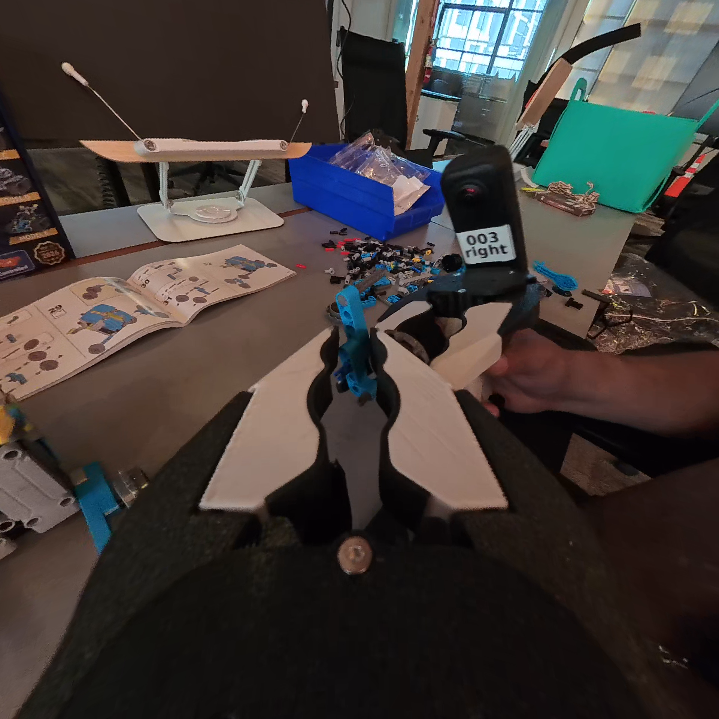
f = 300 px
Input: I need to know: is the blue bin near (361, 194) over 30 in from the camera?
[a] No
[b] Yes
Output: [a]
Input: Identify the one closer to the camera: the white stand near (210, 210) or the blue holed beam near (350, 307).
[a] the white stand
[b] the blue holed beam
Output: [b]
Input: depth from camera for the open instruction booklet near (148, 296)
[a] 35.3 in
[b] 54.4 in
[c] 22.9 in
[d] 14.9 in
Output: [d]
